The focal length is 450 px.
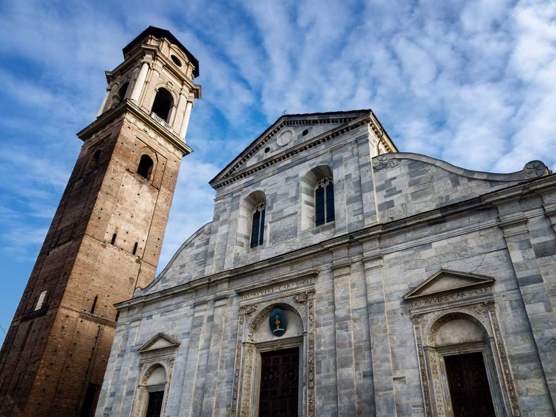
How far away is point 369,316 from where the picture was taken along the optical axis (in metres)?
12.5

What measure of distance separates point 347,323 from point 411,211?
3.93 metres

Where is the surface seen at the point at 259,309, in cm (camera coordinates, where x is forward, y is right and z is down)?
(1543, -63, 347)

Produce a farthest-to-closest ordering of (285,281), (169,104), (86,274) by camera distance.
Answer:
(169,104) > (86,274) > (285,281)

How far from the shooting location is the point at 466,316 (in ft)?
36.3

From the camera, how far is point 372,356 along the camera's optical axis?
467 inches

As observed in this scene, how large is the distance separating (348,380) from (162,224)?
20847 mm

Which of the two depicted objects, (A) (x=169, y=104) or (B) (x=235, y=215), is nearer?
(B) (x=235, y=215)

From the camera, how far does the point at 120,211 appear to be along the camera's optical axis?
2756 cm

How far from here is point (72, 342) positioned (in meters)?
22.8

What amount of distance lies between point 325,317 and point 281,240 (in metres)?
3.99

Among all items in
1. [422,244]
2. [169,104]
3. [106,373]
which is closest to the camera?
[422,244]

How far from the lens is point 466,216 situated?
12.3 meters

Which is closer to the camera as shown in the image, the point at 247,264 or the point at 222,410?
the point at 222,410

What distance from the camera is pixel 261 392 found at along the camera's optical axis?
14243 millimetres

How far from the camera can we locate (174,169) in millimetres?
32881

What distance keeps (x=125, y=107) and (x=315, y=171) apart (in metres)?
18.1

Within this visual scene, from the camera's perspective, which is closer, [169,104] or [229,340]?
[229,340]

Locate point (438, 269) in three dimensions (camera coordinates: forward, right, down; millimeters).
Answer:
(12038, 4345, 1660)

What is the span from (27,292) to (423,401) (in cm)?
2370

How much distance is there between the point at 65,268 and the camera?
960 inches

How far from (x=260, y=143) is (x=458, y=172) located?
9.60 m

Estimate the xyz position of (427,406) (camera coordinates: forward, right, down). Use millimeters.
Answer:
(10456, 3522, 4665)
